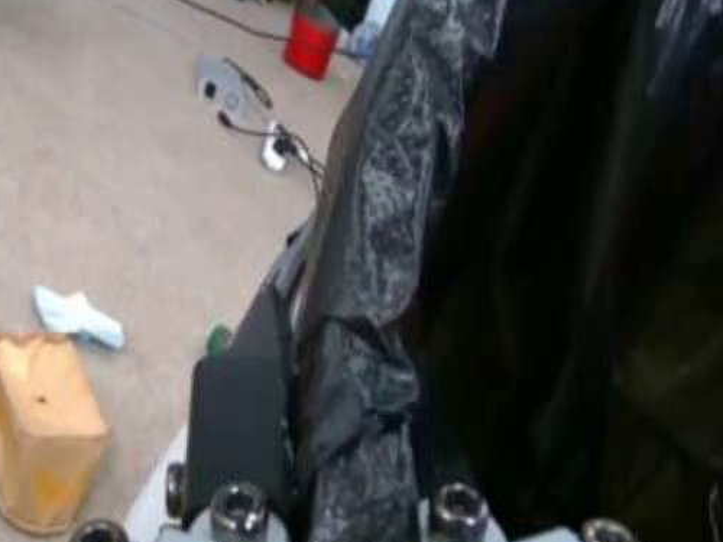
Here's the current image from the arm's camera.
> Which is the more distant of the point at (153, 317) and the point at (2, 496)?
The point at (153, 317)
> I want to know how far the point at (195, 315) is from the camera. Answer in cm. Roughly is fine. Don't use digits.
One hundred eight centimetres
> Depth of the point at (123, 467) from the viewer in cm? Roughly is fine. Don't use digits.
Seventy-six centimetres
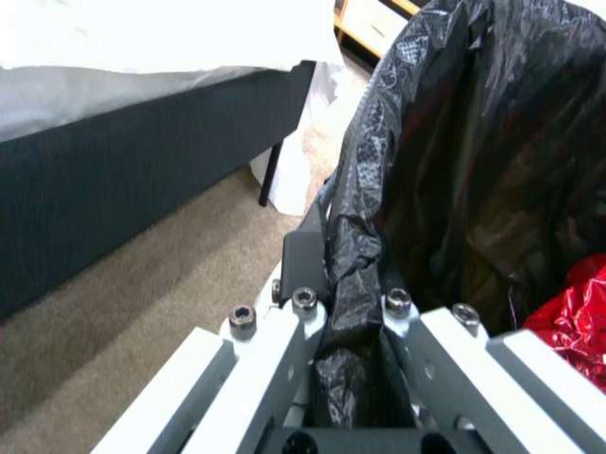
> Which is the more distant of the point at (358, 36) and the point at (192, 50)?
The point at (358, 36)
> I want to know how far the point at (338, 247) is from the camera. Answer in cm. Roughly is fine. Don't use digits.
Eleven centimetres
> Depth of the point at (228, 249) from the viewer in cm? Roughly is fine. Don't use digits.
Seventy-seven centimetres
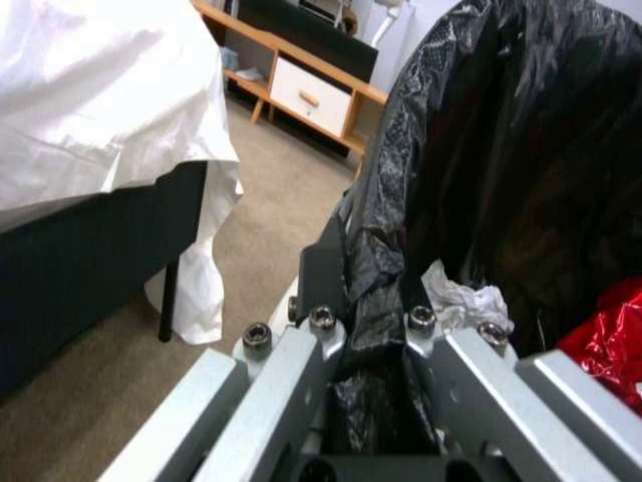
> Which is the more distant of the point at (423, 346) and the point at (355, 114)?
The point at (355, 114)
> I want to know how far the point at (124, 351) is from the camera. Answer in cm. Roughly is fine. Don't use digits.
Sixty-eight centimetres
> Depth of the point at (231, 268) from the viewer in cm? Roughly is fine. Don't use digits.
Ninety-nine centimetres
